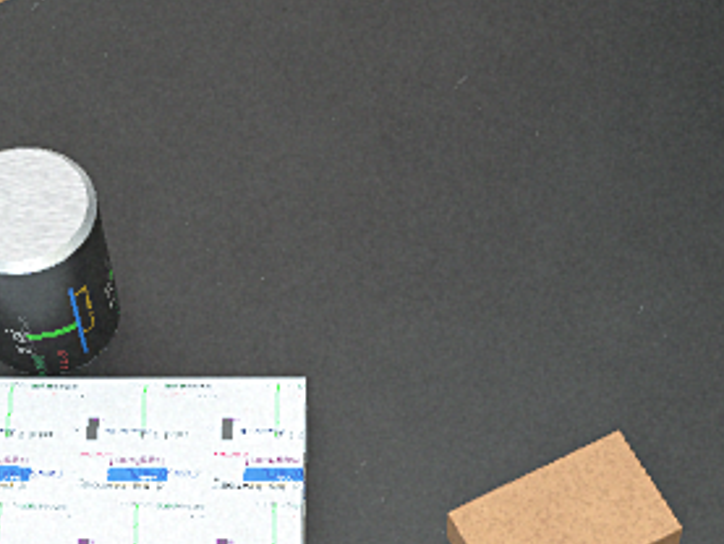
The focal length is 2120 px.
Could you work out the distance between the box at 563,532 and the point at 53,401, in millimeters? 265 millimetres.
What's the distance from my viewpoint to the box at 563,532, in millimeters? 1041 millimetres.
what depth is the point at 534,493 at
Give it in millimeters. 1052 millimetres.
